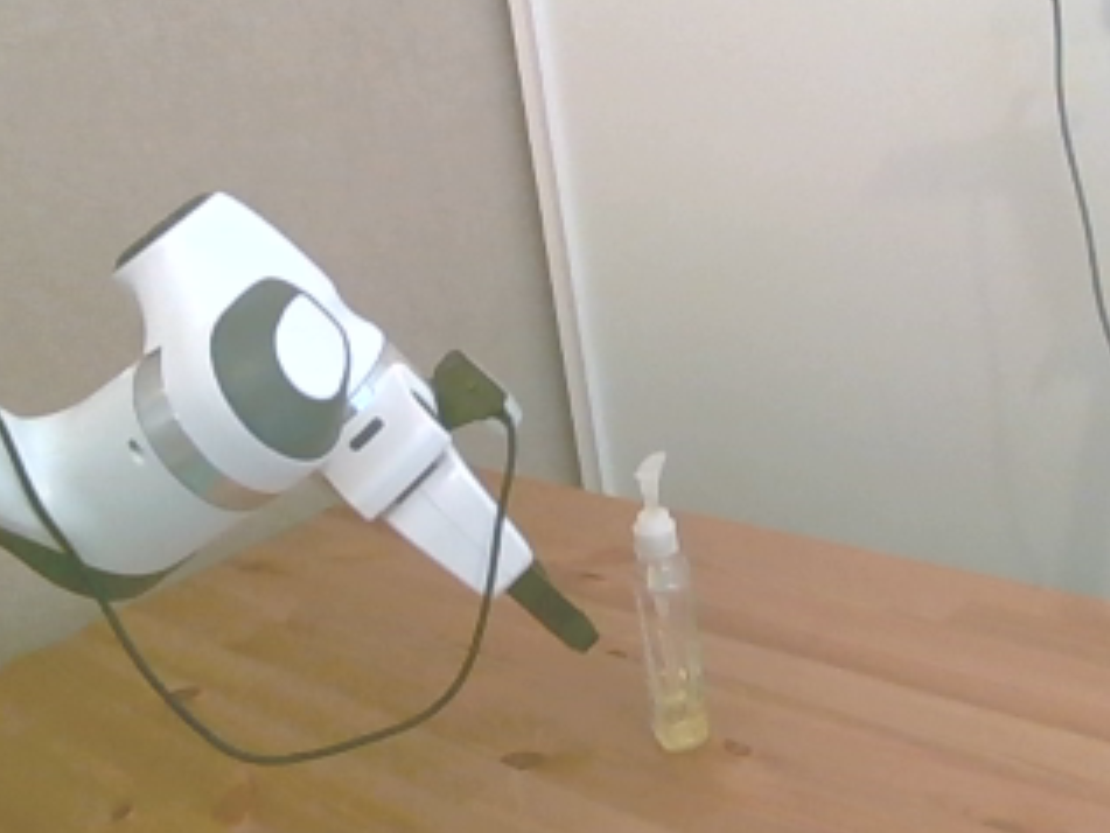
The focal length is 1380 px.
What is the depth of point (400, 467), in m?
0.727
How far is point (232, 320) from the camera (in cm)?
66.4
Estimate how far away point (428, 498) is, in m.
0.734
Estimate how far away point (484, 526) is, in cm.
74.0
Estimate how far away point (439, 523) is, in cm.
73.3
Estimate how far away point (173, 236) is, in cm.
70.4
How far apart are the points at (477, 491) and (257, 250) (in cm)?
17.3
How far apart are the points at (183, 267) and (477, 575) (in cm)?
22.3
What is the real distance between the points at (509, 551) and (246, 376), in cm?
18.2
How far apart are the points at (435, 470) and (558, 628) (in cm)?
15.1
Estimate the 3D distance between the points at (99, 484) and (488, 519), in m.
0.197
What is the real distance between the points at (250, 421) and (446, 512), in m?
0.133
